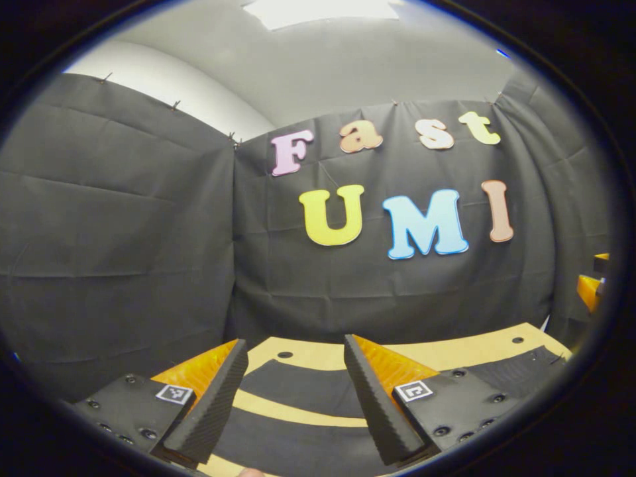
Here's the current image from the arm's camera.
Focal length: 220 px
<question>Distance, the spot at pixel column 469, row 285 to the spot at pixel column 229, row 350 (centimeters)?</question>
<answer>88.6</answer>
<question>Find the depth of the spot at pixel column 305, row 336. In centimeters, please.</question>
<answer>91.2</answer>
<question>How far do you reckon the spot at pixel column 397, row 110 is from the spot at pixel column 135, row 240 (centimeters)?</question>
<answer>138.7</answer>
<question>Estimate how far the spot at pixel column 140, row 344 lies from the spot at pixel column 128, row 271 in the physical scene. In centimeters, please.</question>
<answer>38.6</answer>
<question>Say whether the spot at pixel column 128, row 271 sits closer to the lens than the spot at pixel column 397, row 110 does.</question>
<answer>yes</answer>
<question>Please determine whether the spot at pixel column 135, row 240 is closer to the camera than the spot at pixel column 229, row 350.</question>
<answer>no</answer>
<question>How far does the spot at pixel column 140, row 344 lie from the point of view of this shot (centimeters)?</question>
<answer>56.9</answer>
